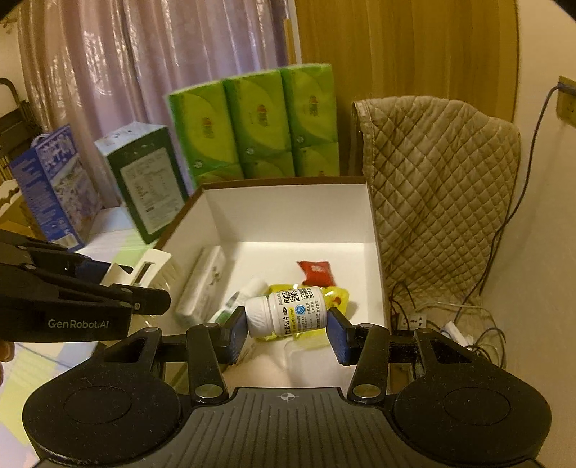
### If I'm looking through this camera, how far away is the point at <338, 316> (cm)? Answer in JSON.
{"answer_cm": 13}

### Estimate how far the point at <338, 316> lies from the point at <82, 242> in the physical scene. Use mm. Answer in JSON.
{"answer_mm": 659}

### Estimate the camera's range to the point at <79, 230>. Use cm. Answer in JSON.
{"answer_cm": 52}

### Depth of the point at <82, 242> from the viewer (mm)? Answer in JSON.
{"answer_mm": 523}

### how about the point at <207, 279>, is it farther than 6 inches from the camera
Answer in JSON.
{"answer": true}

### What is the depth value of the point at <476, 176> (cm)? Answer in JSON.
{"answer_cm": 47}

